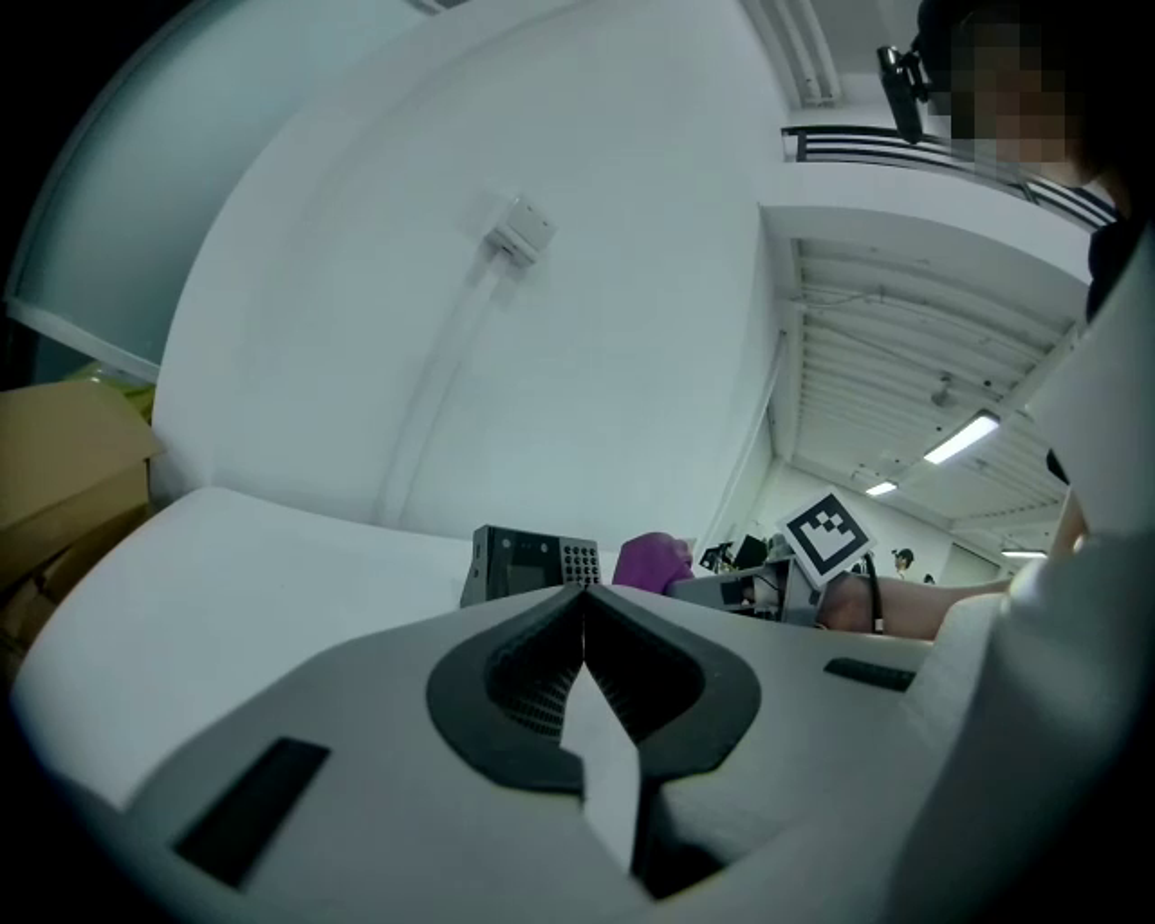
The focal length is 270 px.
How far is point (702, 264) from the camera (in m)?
0.729
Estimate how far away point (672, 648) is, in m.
0.060
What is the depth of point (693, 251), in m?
0.679
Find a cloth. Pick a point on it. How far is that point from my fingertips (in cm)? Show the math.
Where the fingertips would meet: pixel (599, 586), depth ≈ 11.0 cm
Cloth: pixel (648, 560), depth ≈ 27.2 cm
Forward = object depth − fingertip depth = 27.2 − 11.0 = 16.2 cm
Right of the fingertips ≈ 6.3 cm
Down from the fingertips ≈ 5.1 cm
Total distance = √(forward² + right² + down²) = √(16.2² + 6.3² + 5.1²) = 18.1 cm
